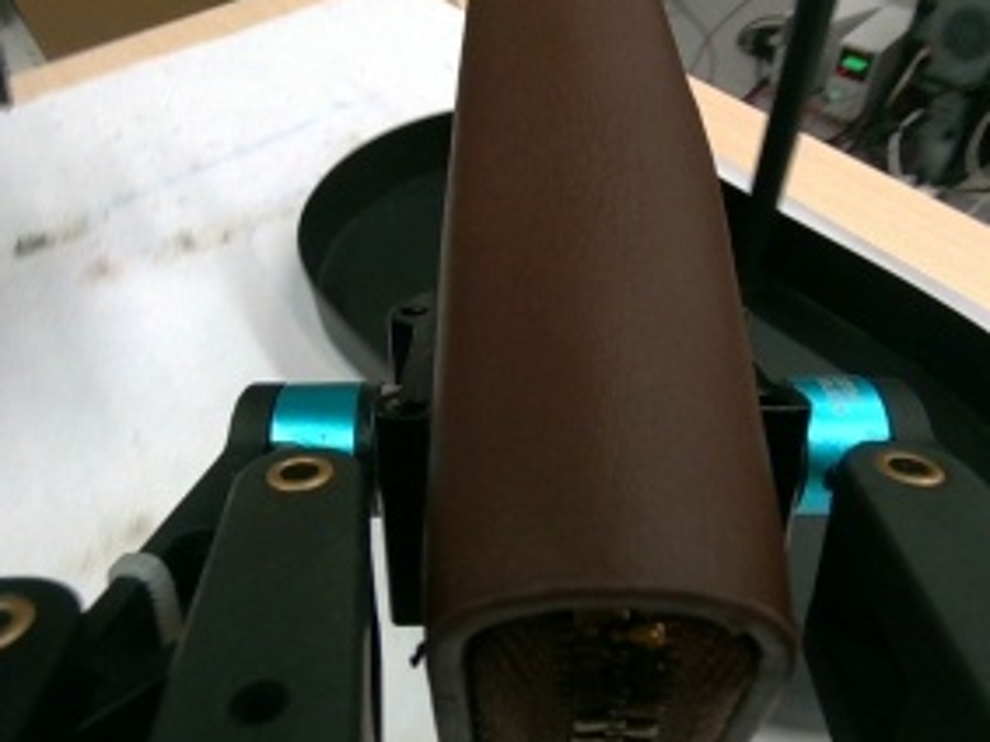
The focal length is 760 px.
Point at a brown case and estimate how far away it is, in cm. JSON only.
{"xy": [606, 600], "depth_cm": 6.2}
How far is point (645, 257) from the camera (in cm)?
7.8
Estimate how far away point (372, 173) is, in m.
0.340
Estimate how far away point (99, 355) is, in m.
0.299
